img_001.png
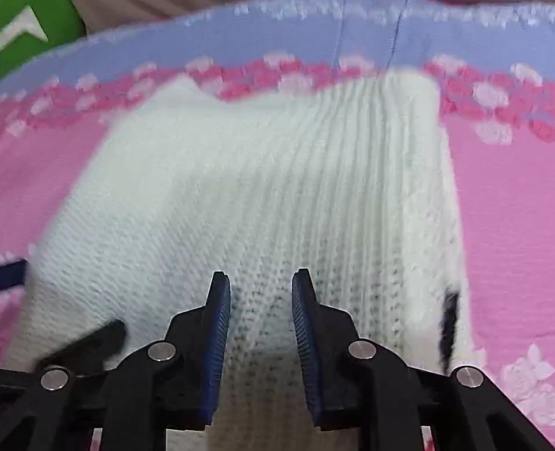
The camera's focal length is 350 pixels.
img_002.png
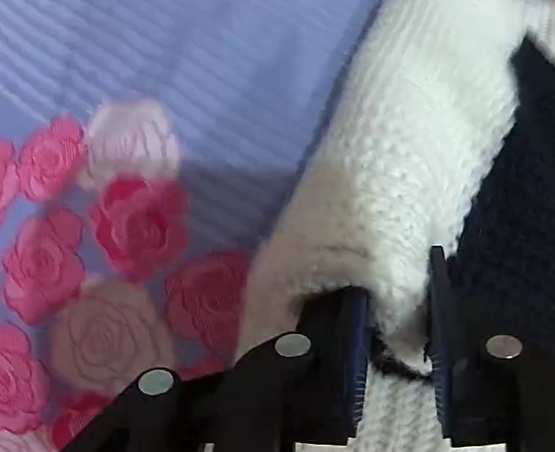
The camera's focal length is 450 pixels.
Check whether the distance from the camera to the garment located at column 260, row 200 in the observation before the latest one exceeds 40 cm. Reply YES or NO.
NO
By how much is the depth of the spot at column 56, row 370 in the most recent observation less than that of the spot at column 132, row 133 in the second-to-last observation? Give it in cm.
8.0 cm
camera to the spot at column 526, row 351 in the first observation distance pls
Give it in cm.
14.3 cm
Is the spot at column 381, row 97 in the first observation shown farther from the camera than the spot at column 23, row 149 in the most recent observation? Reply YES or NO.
YES
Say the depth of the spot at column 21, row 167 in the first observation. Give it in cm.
33.8 cm
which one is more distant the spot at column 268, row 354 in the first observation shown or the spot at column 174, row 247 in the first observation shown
the spot at column 174, row 247 in the first observation shown
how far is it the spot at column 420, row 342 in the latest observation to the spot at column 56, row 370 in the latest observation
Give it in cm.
10.8 cm
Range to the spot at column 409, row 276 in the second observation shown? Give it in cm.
10.0 cm
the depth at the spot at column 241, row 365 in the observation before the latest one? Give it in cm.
12.4 cm
